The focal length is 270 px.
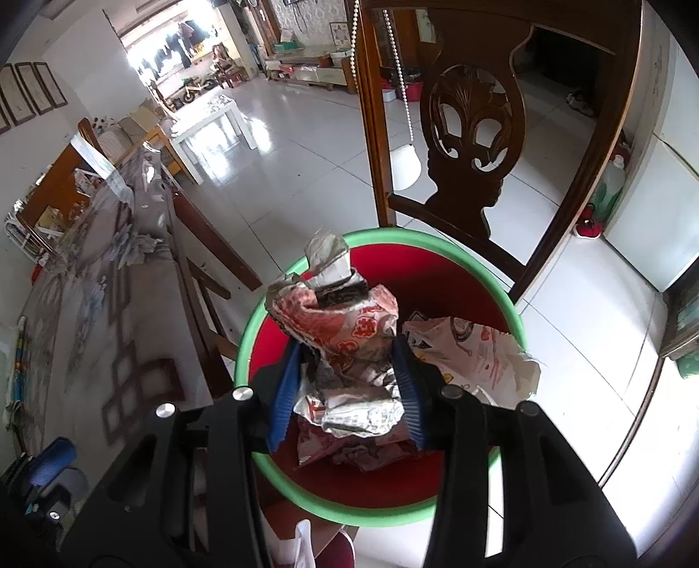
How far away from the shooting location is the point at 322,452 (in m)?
0.199

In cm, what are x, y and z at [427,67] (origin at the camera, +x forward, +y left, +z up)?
(155.1, -61.4, 158.8)

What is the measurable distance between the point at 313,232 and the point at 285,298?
1.121 m

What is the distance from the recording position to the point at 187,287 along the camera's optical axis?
0.273 metres

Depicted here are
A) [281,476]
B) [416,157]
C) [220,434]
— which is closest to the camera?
[220,434]

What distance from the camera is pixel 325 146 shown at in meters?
1.577

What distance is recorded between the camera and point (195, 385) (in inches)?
6.19

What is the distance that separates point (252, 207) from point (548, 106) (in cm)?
248.0

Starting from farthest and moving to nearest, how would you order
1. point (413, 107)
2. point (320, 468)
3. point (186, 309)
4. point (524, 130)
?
1. point (413, 107)
2. point (524, 130)
3. point (186, 309)
4. point (320, 468)

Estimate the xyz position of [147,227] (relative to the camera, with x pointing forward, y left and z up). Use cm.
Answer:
(26.0, 24.6, 5.7)

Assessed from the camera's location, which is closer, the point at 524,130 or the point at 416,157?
the point at 524,130

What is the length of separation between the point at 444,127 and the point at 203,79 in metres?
5.401

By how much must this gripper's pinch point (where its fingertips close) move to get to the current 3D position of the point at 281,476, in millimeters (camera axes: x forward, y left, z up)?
(14, 47, -104)

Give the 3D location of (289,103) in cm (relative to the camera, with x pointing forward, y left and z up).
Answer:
(222.2, 57.2, 167.4)

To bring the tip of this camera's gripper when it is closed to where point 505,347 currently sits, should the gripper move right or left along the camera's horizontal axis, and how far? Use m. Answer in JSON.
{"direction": "right", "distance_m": 0.104}

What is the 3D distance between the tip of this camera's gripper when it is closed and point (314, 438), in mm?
139

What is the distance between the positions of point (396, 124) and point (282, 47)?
8.035 ft

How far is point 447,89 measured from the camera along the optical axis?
0.288 meters

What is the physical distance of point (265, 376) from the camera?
86 millimetres

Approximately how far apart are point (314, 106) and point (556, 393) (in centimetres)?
251.0

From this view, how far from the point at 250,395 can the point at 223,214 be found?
5.325 feet

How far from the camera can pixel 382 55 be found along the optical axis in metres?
1.682

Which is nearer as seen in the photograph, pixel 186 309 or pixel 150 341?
pixel 150 341

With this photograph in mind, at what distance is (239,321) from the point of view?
1.047 m

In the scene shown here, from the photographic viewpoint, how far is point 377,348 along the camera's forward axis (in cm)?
10.9

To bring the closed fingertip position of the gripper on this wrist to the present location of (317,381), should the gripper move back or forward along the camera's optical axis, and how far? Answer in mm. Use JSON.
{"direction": "back", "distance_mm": 21}

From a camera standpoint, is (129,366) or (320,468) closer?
(129,366)
